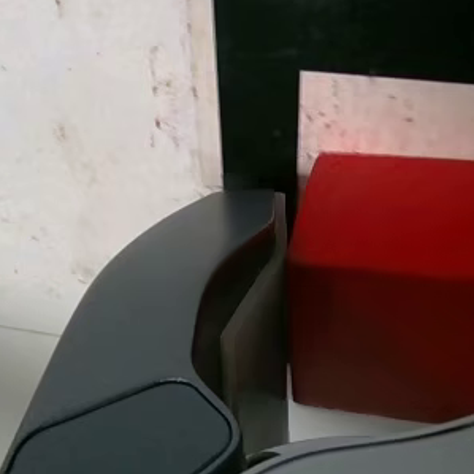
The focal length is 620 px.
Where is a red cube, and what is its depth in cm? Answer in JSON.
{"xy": [403, 254], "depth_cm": 11.0}
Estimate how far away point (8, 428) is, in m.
0.239
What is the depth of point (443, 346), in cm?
11.3
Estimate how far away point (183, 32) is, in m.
0.126
